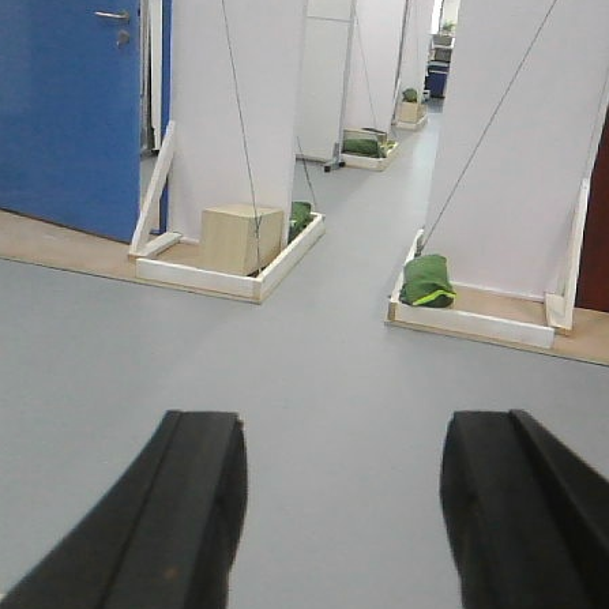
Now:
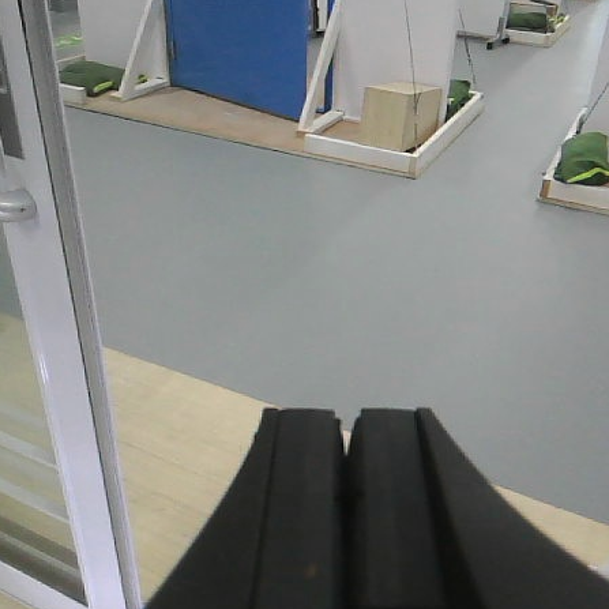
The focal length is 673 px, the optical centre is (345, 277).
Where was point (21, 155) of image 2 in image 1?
out of view
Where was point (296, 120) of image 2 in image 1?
[127, 243]
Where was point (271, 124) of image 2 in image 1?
[99, 247]
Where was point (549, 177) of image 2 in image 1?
[395, 300]
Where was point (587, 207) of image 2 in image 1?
[435, 330]
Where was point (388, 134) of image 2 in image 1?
[229, 257]
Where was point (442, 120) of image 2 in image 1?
[284, 242]
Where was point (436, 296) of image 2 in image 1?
[287, 440]
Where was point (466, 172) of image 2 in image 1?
[312, 295]
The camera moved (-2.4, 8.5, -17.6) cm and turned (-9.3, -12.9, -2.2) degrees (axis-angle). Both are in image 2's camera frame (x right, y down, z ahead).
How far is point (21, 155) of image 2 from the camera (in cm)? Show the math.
Match in image 1: out of view, so can't triangulate
Depth ≈ 66.0 cm
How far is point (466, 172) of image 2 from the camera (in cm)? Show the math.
Match in image 1: (312, 295)
Lens distortion: small
Corrected for the turn = (312, 295) rotated by (9.3, 12.9, 2.2) degrees = (467, 186)
Parallax in y = 186 - 172 = 14 px
Pixels from centre = 186 - 277 = -91 px
Depth = (focal length × move down - pixels from centre × move ahead) / parallax = (673 × 8.5 - (-91) × (-17.6)) / 14 = (5720.5 - 1601.6) / 14 = 4118.9 / 14 = 294.2 cm
